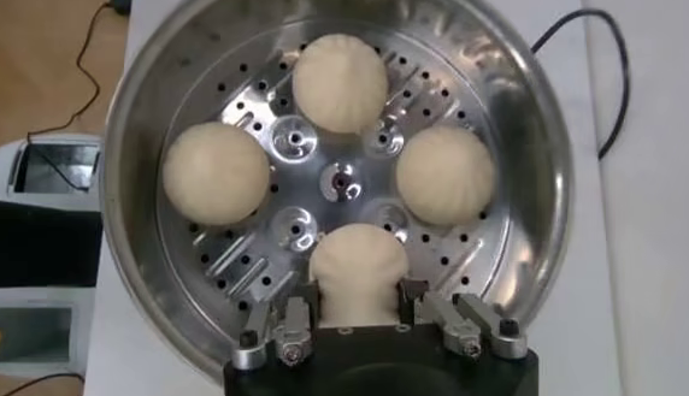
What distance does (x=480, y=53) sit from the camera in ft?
0.993

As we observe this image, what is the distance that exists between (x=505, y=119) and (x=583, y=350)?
0.330 m

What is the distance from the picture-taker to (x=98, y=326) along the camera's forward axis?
41.7 centimetres

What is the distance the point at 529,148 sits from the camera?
29.0 centimetres

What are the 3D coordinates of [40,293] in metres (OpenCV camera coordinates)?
(-0.671, 0.210, 0.856)

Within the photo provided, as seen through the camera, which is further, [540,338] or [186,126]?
[540,338]

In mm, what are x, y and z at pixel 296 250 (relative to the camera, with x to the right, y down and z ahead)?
(-37, 41, 306)

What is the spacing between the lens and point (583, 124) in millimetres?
512

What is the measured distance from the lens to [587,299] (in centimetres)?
47.9

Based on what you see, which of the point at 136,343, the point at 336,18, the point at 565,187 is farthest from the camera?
the point at 136,343

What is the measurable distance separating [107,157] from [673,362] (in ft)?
2.052

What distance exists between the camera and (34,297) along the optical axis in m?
0.854

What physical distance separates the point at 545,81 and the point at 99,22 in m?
1.451

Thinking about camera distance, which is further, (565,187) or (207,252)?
(207,252)

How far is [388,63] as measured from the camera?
0.343 metres

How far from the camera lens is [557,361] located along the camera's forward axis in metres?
0.461

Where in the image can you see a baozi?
[359,267]

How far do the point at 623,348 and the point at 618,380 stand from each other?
1.48 inches
